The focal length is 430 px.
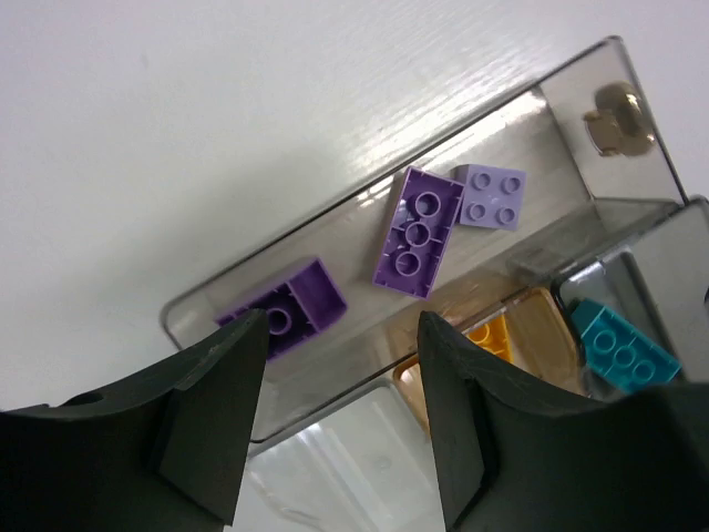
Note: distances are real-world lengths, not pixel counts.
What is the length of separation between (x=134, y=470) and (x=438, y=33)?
23.7 centimetres

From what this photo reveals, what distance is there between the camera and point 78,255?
0.24 m

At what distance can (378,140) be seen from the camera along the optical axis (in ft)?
0.77

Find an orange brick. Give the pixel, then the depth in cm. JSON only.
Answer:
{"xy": [487, 338], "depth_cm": 23.9}

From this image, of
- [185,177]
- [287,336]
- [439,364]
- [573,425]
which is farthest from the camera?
[185,177]

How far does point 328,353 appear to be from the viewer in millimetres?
253

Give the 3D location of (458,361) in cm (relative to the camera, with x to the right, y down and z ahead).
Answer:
(2.2, 2.0, 9.6)

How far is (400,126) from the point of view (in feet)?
0.77

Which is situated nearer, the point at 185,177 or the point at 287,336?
the point at 287,336

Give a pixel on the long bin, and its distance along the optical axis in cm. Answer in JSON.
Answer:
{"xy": [533, 144], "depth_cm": 24.0}

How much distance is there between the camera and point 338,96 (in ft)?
0.75

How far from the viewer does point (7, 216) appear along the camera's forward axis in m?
0.23

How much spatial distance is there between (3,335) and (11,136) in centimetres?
10.9

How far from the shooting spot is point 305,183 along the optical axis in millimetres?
236

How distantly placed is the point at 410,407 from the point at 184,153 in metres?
0.17

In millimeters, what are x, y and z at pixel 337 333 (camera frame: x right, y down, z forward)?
(-12, 35, 252)

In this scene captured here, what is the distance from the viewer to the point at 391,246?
0.737 ft

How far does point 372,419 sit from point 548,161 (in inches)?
7.18

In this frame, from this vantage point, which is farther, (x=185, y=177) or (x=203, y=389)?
(x=185, y=177)
